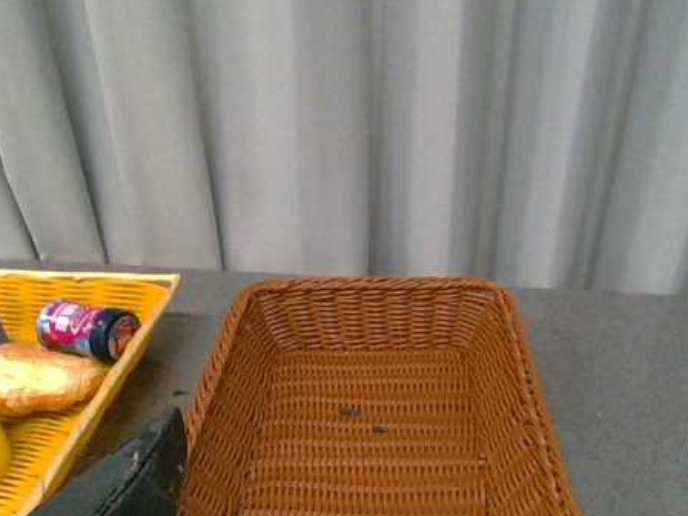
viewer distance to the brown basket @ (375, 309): 55.8 cm
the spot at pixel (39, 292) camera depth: 60.7 cm
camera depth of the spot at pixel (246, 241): 72.0 cm
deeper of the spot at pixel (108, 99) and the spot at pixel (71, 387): the spot at pixel (108, 99)
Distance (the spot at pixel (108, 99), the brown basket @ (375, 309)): 33.5 cm
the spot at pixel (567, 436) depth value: 46.9 cm
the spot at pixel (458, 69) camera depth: 58.2 cm
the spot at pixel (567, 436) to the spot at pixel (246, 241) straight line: 41.5 cm
